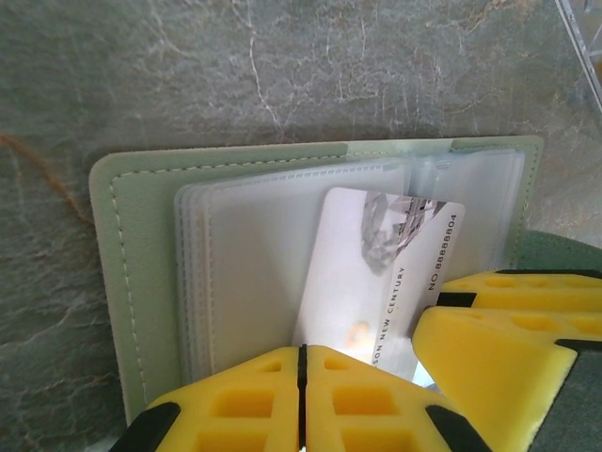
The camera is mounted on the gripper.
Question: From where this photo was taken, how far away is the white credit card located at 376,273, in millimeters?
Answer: 100 mm

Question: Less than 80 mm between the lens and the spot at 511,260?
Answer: No

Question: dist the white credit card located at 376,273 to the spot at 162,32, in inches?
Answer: 2.9 in

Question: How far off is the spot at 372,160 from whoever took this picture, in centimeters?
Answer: 9.6 cm

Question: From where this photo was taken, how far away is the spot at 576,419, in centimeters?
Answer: 8.3 cm

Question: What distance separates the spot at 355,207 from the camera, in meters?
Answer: 0.090 m

